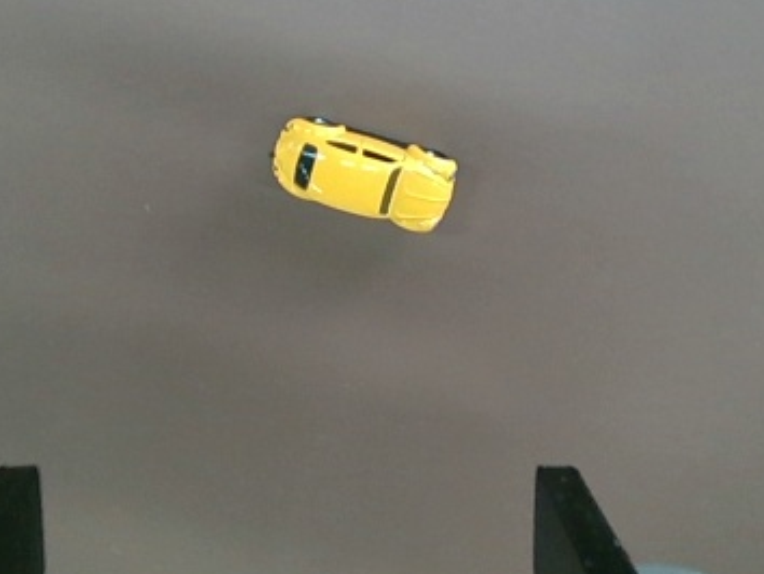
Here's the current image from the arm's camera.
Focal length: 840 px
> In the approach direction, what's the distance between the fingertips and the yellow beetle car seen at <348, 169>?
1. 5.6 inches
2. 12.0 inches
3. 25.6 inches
2. 12.0 inches
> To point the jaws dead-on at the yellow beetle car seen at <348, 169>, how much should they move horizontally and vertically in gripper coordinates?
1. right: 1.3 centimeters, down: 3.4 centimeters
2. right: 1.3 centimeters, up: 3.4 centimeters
2. right: 1.3 centimeters, up: 3.4 centimeters
